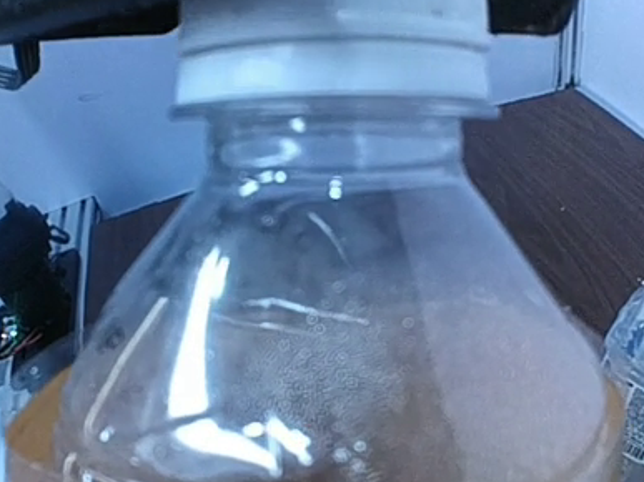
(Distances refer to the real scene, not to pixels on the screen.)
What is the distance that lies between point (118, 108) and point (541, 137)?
0.527 m

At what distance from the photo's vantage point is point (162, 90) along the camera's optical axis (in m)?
0.663

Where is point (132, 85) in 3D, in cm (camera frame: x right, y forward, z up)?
(-23.0, 64.8, 19.2)

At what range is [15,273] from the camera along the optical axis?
0.486m

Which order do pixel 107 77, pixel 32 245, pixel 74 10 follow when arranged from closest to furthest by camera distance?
pixel 74 10
pixel 32 245
pixel 107 77

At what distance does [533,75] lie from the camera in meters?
0.795

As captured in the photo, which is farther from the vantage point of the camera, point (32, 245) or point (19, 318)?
point (19, 318)

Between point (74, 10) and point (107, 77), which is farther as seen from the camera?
point (107, 77)

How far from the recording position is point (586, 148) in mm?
637

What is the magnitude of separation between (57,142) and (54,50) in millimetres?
124

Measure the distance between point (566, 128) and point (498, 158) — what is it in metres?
0.121

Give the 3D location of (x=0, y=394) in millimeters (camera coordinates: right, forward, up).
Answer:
(-320, 485, -148)

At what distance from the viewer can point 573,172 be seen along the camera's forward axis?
607mm

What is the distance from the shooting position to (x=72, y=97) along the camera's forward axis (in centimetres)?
63.5

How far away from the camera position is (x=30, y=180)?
2.242ft

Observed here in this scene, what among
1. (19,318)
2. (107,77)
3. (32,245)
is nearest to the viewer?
(32,245)

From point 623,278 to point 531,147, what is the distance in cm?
23.4

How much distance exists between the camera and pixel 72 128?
0.660m

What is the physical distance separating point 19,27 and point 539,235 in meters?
0.550

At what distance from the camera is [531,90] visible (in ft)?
2.663

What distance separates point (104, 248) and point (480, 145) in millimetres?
472

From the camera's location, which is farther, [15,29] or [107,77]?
[107,77]

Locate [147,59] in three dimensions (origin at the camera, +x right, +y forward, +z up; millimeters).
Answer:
(-207, 634, 221)
